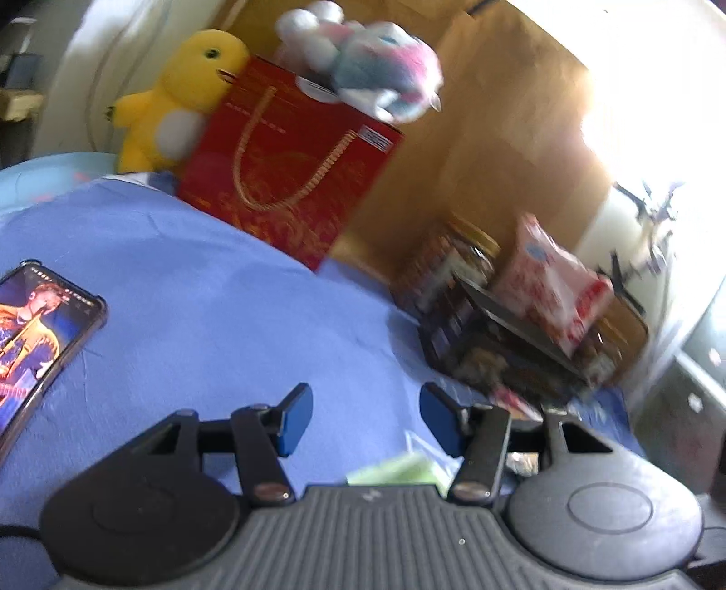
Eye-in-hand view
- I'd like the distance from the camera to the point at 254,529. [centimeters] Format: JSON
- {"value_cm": 4.9}
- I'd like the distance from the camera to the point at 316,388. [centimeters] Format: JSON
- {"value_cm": 21.3}
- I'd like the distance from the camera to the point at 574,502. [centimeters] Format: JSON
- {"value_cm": 5.1}
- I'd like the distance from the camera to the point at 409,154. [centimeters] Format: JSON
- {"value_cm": 46.5}
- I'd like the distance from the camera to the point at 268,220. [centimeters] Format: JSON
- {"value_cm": 36.8}
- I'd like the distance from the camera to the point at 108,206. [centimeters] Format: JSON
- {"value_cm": 21.1}
